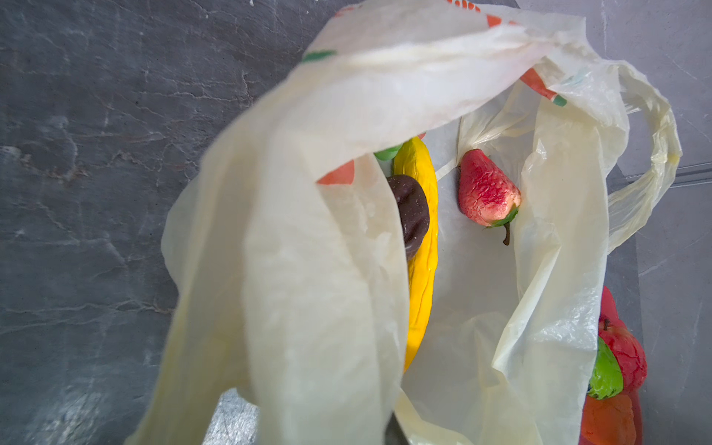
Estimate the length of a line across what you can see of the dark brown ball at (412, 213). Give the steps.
Actual size ≈ 4.7 cm
Endpoints: (403, 175), (420, 244)
Apparent size = √((420 - 403)² + (244 - 175)²) = 71 px
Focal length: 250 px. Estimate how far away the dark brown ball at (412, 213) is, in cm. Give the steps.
Distance = focal length × actual size / apparent size = 250 × 4.7 / 71 = 16.5 cm
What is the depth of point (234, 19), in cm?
15.9
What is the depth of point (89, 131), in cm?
11.6
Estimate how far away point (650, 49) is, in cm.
45.2
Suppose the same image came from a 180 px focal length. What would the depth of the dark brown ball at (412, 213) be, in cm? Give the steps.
Distance = focal length × actual size / apparent size = 180 × 4.7 / 71 = 11.9 cm
